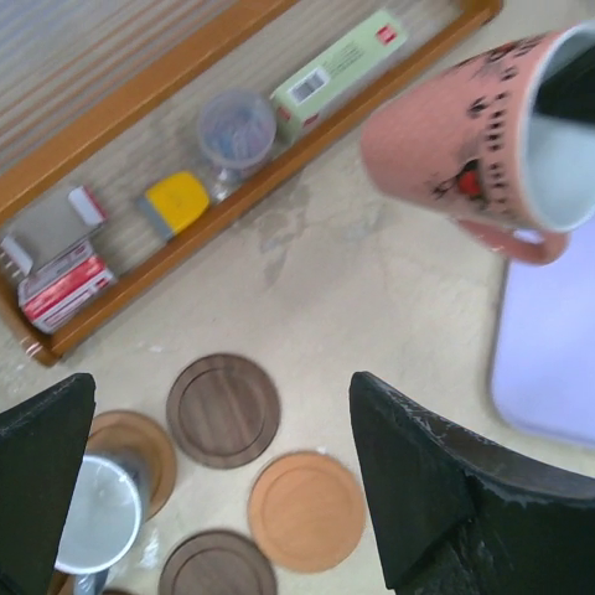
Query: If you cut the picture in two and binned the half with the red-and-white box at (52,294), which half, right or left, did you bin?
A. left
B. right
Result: A.
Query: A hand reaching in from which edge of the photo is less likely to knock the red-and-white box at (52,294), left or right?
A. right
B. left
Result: A.
